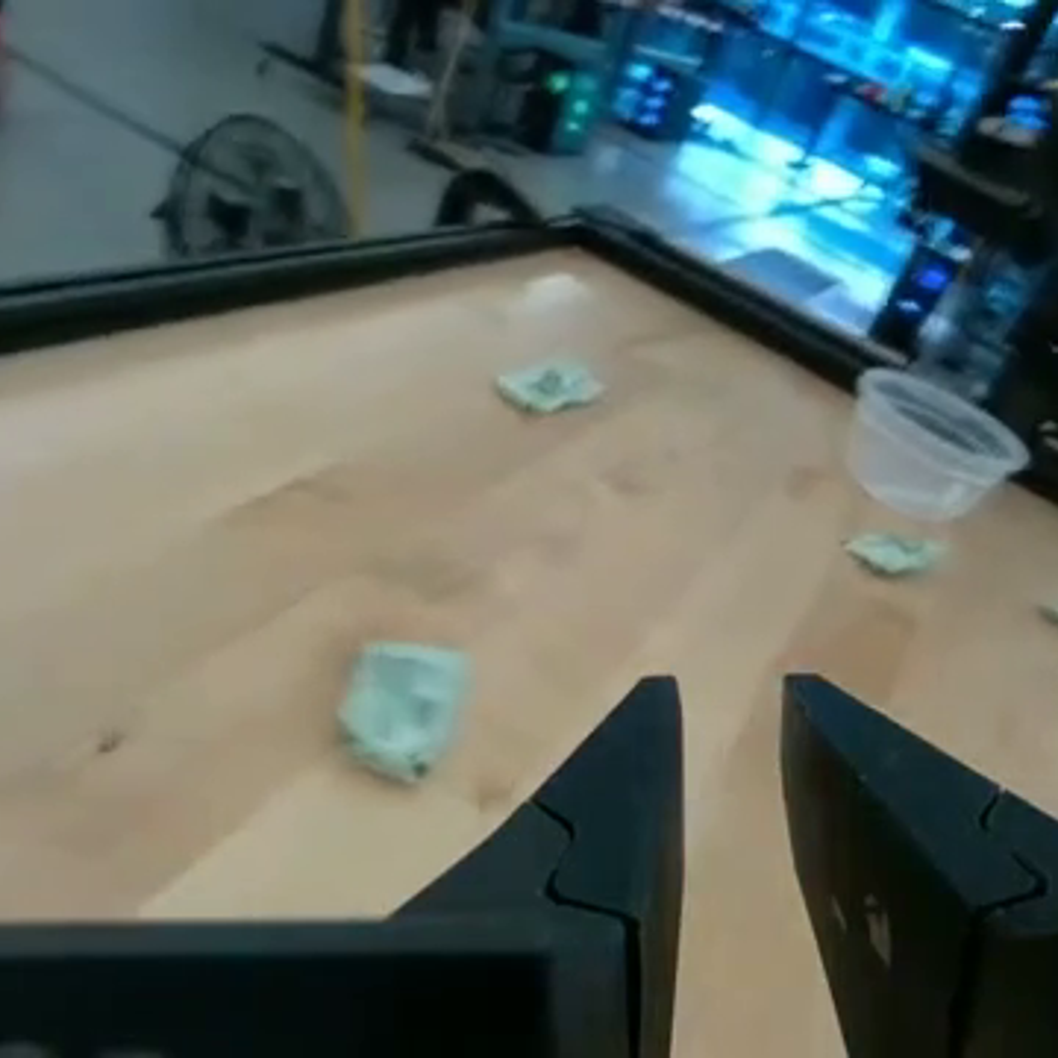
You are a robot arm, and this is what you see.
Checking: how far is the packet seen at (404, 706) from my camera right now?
0.280 m from the camera.

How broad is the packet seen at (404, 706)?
The packet seen at (404, 706): about 0.033 m.

